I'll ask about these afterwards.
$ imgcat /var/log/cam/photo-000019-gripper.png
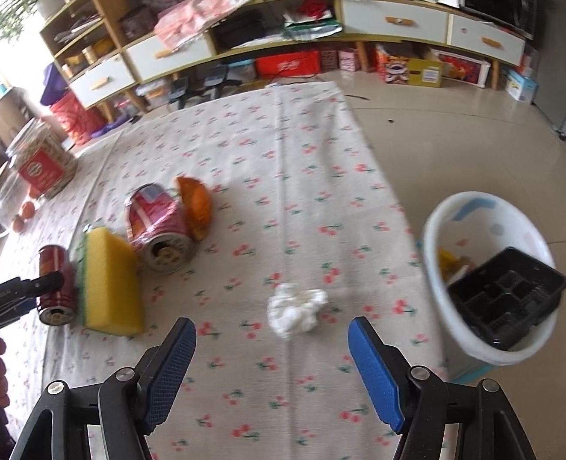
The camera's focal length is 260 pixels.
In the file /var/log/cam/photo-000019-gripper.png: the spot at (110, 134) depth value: 115.4 cm
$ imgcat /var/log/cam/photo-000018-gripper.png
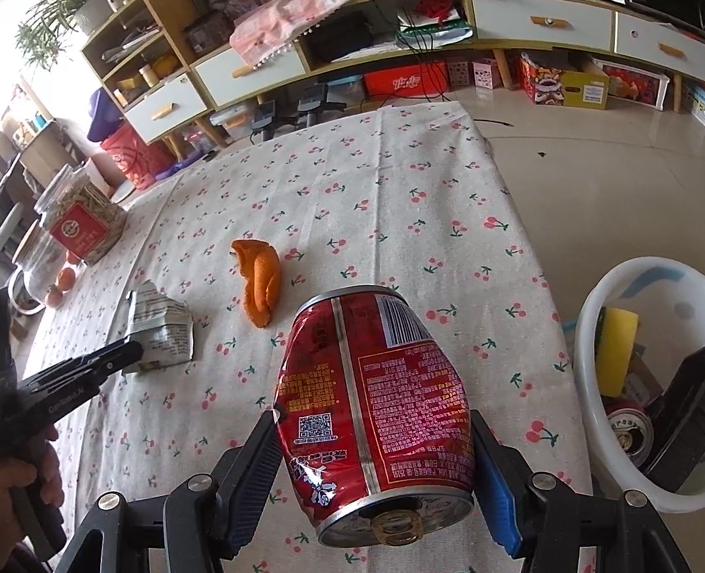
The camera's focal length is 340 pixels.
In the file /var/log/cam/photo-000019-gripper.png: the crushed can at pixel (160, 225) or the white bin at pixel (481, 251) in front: the crushed can
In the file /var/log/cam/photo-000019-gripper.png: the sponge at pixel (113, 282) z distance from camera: 17.7 cm
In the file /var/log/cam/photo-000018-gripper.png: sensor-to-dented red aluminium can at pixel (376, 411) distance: 8.9 cm
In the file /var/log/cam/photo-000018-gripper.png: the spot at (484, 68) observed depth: 92.4 cm
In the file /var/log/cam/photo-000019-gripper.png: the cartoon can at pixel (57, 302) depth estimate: 18.9 cm
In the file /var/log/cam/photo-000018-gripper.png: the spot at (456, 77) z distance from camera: 99.2 cm
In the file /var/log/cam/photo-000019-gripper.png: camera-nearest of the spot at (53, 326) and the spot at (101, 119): the spot at (53, 326)
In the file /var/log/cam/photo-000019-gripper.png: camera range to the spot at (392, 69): 89.6 cm
